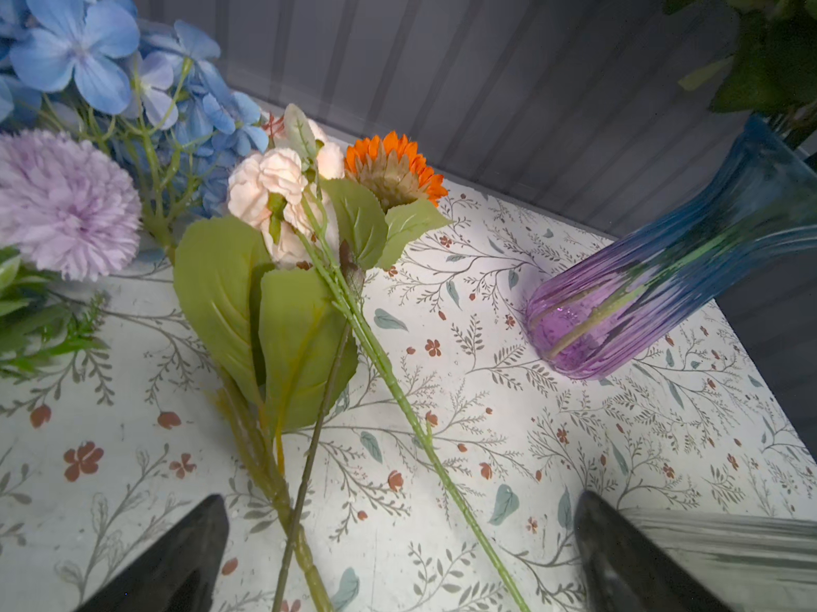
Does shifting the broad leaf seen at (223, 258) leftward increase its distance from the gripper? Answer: Yes
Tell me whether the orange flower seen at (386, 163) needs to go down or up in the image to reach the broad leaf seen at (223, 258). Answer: Down
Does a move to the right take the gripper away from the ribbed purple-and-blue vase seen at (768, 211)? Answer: No
